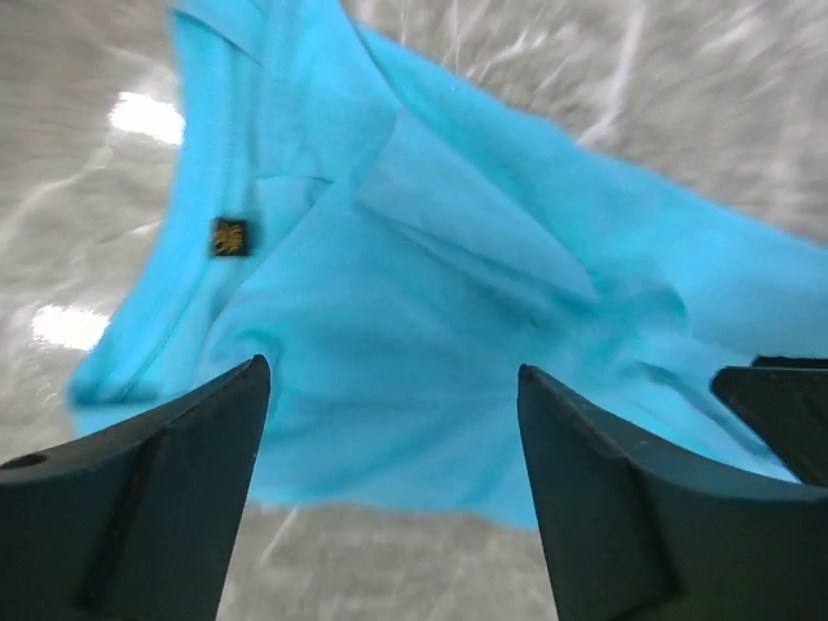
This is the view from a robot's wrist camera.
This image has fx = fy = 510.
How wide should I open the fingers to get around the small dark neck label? 1.4cm
